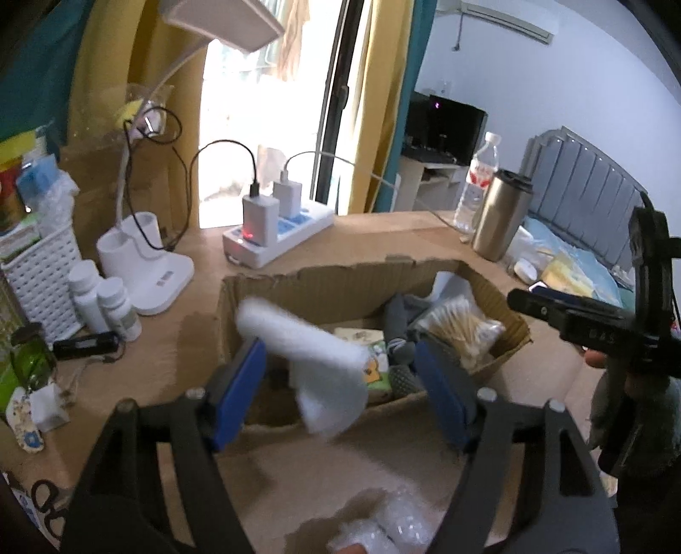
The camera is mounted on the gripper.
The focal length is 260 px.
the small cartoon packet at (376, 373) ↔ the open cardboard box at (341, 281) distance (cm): 8.7
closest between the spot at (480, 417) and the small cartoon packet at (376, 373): spot at (480, 417)
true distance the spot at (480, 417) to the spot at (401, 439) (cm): 14.0
